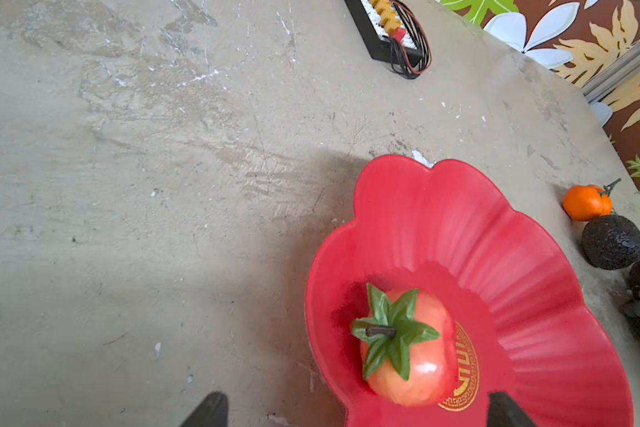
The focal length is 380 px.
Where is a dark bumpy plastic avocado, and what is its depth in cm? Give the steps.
Pixel: (614, 247)
Edges: (608, 216), (617, 268)
Span in the image = sqrt((617 - 608)^2 + (268 - 216)^2) = 53 px
Actual span ≈ 5.5 cm
Depth = focal length * actual span / span in the image = 380 * 5.5 / 53 = 39.4 cm
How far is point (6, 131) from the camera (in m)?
0.183
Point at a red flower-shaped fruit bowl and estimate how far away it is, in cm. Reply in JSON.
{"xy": [436, 233], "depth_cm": 29.2}
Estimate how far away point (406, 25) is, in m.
0.442
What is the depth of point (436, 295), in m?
0.282
